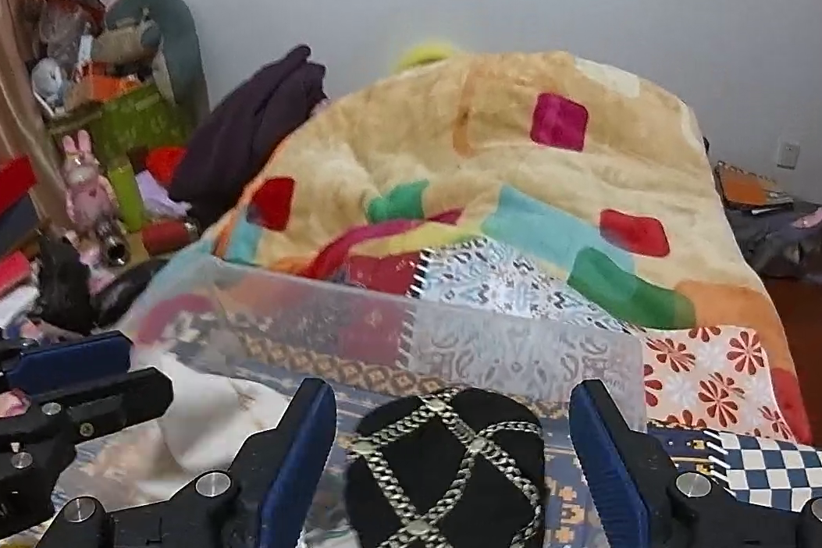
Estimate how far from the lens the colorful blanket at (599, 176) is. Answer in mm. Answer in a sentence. The colorful blanket at (599, 176) lies at roughly 637 millimetres from the camera.
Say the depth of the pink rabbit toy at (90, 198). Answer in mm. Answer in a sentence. The distance from the camera to the pink rabbit toy at (90, 198) is 902 millimetres.
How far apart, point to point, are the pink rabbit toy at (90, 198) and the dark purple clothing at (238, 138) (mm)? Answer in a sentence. distance from the pink rabbit toy at (90, 198) to the dark purple clothing at (238, 138) is roughly 473 millimetres
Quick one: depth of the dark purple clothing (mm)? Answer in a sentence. The photo places the dark purple clothing at a depth of 809 millimetres.
